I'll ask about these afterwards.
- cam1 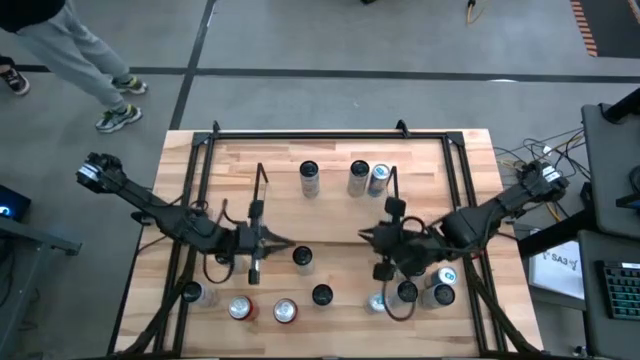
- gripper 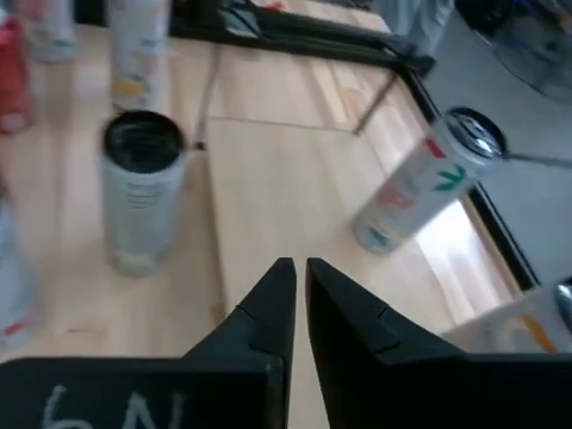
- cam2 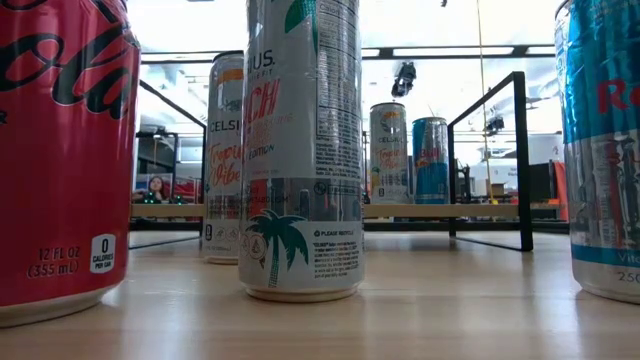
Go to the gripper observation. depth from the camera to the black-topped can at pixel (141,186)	24.1 centimeters
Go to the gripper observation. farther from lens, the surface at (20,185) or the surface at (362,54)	the surface at (362,54)
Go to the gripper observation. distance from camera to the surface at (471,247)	52.4 centimeters
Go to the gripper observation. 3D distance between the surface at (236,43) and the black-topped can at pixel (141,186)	43.2 centimeters
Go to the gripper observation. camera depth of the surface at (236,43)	59.5 centimeters
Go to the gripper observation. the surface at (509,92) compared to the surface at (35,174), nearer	the surface at (35,174)
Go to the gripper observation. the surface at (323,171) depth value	44.6 centimeters
